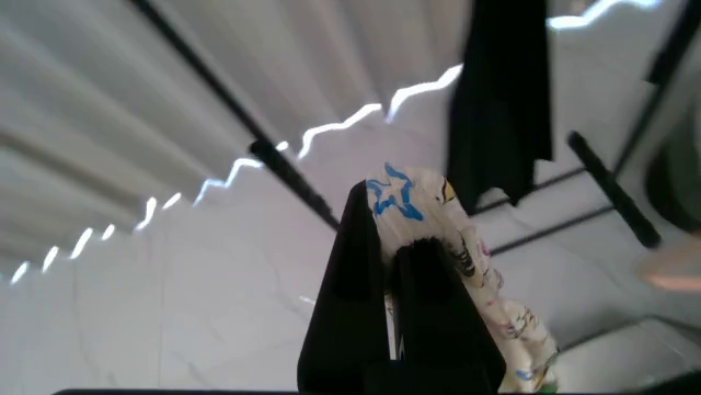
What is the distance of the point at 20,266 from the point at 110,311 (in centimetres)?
65.8

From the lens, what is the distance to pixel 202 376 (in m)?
1.232

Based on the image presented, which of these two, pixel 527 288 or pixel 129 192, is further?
pixel 129 192

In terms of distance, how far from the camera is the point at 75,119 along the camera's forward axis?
1.125 meters

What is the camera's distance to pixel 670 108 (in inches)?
43.56

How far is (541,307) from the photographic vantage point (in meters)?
1.008

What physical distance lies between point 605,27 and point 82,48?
1.709 meters

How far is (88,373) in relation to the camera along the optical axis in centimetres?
139.2

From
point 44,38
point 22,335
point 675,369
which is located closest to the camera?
point 675,369

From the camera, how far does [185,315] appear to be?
136.5 cm

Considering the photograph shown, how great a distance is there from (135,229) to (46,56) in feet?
2.945

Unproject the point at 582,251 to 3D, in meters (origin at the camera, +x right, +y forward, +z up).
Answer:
(0.676, 1.039, -0.151)

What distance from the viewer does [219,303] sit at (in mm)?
1341

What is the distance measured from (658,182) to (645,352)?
0.501m

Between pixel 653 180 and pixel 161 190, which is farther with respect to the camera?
pixel 161 190

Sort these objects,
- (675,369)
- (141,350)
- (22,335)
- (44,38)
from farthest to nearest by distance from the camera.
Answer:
(22,335)
(141,350)
(44,38)
(675,369)

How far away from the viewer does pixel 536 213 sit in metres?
1.128

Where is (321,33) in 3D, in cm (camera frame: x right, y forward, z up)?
(-9.3, 111.9, 52.5)

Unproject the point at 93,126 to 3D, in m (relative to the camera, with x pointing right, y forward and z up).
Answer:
(-0.861, 1.174, 0.246)

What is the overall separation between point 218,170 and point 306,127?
16.76 inches

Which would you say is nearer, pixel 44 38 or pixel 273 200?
pixel 44 38

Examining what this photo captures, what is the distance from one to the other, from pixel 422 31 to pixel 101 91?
3.403ft

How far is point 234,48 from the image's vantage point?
3.512 ft
